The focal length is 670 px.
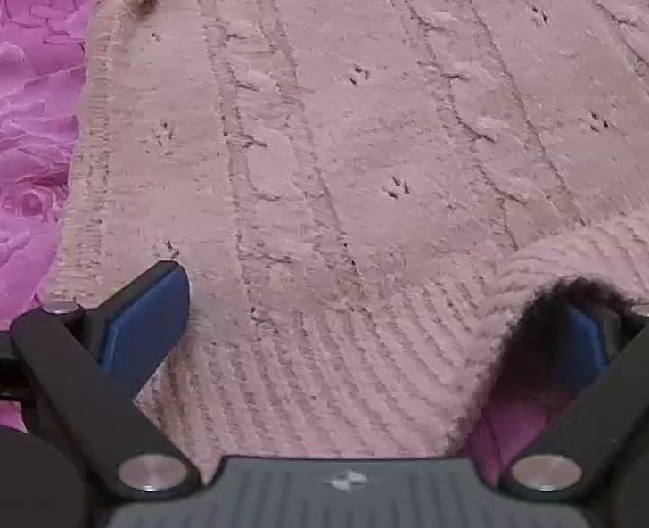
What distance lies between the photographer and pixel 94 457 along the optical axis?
68mm

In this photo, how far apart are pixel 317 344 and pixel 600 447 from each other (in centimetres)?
10.3

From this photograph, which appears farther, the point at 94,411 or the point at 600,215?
the point at 600,215

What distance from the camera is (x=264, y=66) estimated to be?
218 mm

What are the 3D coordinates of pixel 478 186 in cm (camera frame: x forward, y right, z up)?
(18.5, 4.4, 2.1)

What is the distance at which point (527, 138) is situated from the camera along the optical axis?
190 millimetres

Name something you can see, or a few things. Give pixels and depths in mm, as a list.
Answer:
- dusty-pink knitted cardigan [441, 57]: 208 mm

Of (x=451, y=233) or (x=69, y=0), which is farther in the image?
(x=69, y=0)

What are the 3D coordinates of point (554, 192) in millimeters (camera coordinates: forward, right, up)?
(181, 65, 19)

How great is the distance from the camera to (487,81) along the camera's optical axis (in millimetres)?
201

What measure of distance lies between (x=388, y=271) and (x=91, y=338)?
90 millimetres

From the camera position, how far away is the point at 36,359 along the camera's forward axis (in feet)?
0.285

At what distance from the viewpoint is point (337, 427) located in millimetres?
148

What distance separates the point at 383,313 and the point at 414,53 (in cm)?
9.4

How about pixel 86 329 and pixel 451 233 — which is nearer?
pixel 86 329

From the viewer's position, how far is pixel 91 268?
18.2 centimetres

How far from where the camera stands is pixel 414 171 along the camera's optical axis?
0.190m

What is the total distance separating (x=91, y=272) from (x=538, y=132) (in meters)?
0.137
